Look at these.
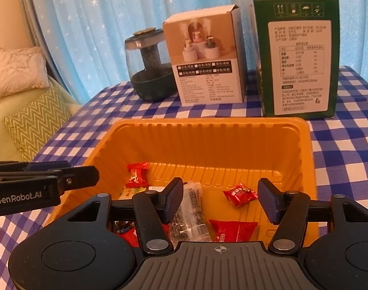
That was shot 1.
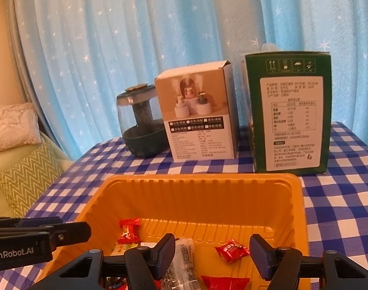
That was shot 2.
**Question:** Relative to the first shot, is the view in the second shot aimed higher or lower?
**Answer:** higher

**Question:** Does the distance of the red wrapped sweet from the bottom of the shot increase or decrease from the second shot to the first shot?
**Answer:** increase

